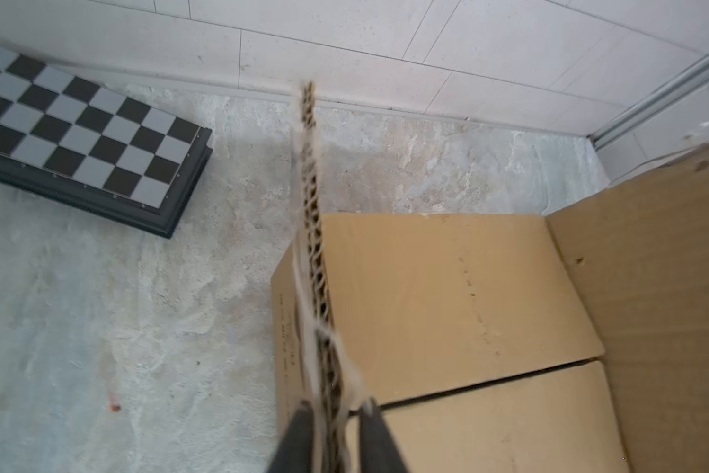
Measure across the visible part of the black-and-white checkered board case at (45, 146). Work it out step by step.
Physical span ≈ 12.9 cm
Edge pixels: (29, 189), (74, 75)
Apparent span = √((74 − 29)² + (189 − 75)²) = 123 px
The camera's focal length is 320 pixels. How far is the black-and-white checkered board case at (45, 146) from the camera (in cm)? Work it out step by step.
Depth = focal length × physical span ÷ apparent span = 320 × 12.9 ÷ 123 = 33.6 cm
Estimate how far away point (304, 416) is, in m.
0.08
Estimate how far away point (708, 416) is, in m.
0.19
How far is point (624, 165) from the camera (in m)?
0.70
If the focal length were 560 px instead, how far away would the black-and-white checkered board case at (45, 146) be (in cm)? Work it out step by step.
Depth = focal length × physical span ÷ apparent span = 560 × 12.9 ÷ 123 = 58.7 cm
